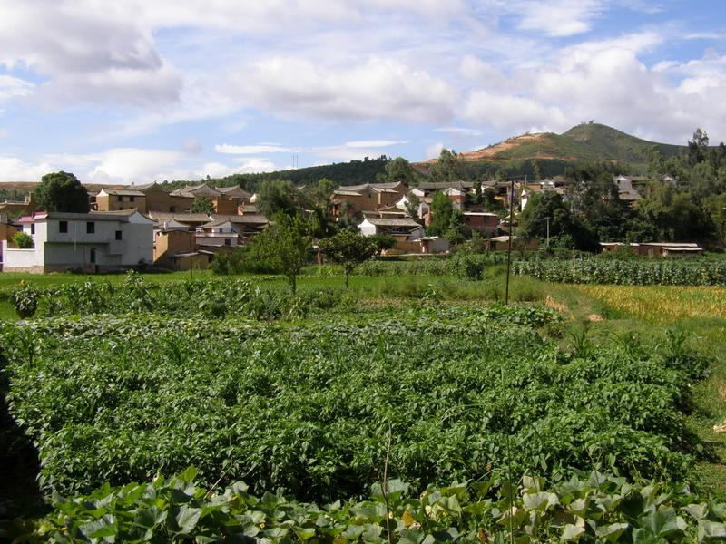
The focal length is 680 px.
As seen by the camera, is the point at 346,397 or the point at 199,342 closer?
the point at 346,397

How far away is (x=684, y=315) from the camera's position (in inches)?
832

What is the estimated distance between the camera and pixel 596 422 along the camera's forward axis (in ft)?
23.6

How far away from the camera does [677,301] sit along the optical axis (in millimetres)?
26391

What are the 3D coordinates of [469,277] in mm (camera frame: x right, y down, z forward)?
(5525, 306, 35469)

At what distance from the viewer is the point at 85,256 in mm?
48750

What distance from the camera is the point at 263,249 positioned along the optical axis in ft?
84.8

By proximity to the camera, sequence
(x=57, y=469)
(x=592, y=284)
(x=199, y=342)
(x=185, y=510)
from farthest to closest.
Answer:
(x=592, y=284), (x=199, y=342), (x=57, y=469), (x=185, y=510)

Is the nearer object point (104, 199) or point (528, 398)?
point (528, 398)

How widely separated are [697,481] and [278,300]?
1651 centimetres

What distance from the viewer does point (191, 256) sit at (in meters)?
47.8

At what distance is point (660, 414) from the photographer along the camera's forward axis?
324 inches

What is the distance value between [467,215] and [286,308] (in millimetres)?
53151

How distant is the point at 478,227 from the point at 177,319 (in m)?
57.3

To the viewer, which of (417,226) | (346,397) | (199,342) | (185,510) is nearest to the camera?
(185,510)

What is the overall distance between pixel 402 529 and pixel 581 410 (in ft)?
15.8

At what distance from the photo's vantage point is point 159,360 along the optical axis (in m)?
10.9

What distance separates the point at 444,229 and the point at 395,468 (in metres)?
64.5

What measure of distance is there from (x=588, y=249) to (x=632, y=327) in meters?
47.6

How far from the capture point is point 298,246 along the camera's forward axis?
25.5 metres

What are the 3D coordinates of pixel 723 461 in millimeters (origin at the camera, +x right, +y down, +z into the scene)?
(4401, 2308, 8352)

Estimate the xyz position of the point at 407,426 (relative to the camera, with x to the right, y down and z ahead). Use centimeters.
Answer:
(47, 166, 733)

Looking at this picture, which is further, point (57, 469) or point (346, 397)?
point (346, 397)
